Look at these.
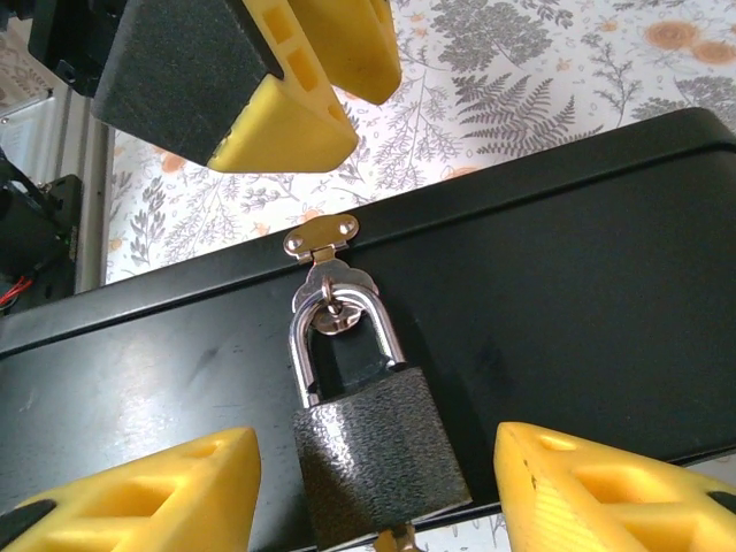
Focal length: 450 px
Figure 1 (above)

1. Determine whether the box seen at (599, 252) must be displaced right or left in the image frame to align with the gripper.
left
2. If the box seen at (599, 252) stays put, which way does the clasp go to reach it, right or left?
right
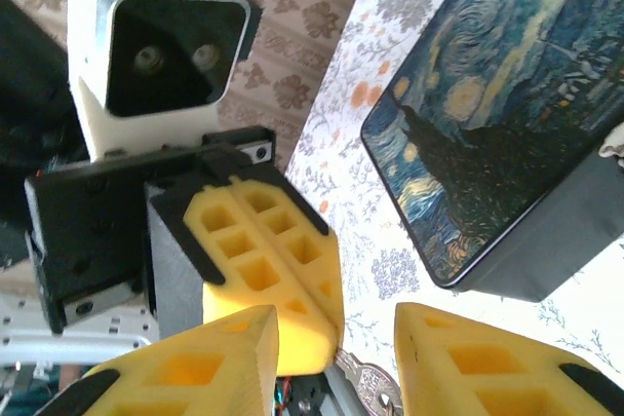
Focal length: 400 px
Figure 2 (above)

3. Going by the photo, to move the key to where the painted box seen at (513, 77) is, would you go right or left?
right
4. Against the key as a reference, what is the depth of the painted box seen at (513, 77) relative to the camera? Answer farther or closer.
closer
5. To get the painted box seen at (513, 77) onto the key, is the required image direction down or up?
down
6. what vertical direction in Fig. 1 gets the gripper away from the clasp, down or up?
down
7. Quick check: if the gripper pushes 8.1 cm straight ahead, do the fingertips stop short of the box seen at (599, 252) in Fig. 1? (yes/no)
no
